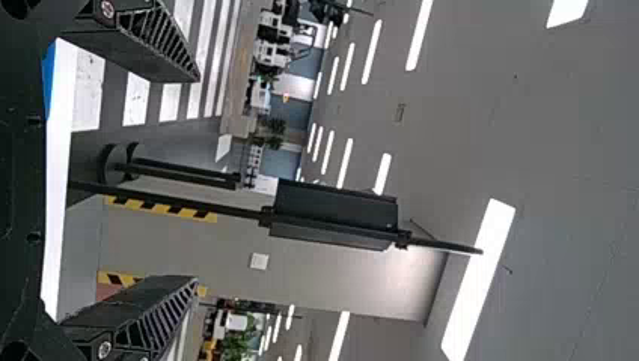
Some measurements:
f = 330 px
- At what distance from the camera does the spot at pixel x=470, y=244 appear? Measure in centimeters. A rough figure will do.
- Approximately 240 centimeters.
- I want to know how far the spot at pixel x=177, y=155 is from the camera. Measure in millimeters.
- Approximately 3720 millimeters.
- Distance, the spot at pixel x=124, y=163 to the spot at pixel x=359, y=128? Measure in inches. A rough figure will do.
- The distance is about 166 inches.
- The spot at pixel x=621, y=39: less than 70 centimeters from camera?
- no
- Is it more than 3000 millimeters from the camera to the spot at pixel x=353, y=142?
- yes
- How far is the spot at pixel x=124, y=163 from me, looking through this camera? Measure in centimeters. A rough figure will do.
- It's roughly 229 centimeters from the lens.
